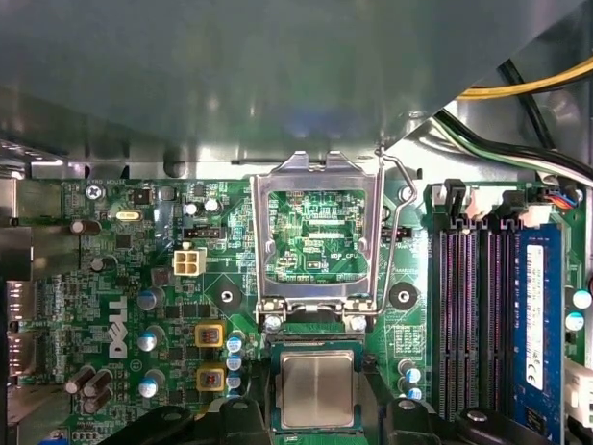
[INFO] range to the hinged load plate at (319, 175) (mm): 138
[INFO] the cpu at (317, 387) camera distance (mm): 152
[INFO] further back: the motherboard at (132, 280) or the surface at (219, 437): motherboard at (132, 280)
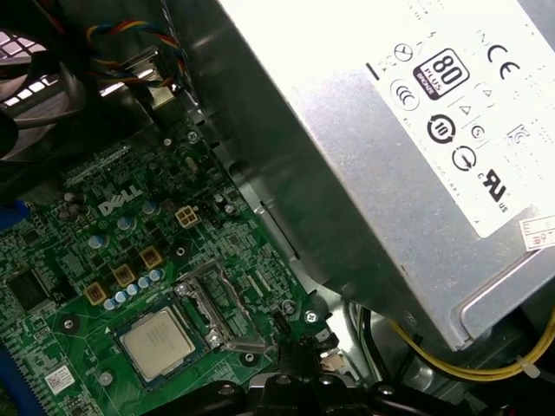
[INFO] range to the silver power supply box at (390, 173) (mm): 74
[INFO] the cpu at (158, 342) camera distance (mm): 195
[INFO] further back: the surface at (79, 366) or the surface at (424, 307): surface at (79, 366)
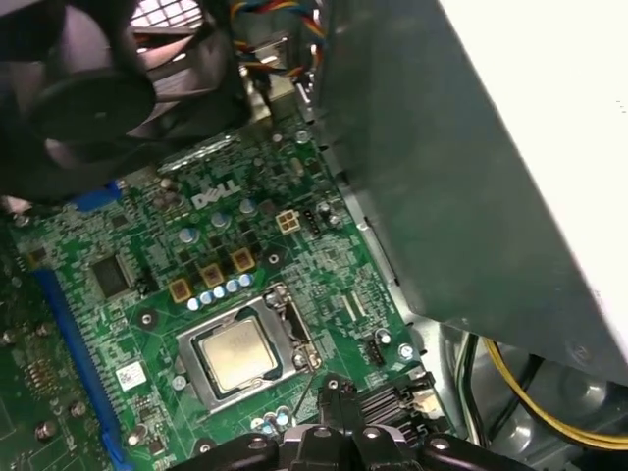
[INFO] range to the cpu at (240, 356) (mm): 203
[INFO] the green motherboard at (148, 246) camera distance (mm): 211
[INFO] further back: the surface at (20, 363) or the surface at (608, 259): surface at (20, 363)
